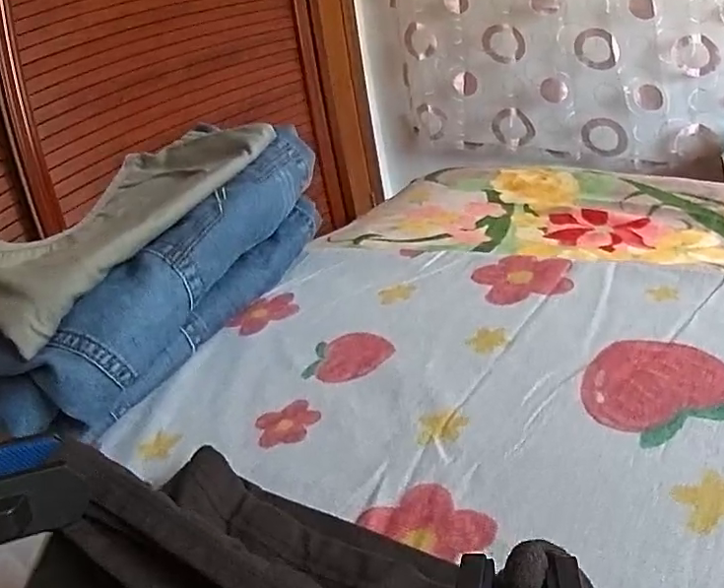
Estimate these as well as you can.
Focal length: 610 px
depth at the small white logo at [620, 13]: Not visible
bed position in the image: [720, 458]
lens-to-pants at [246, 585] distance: 151 mm
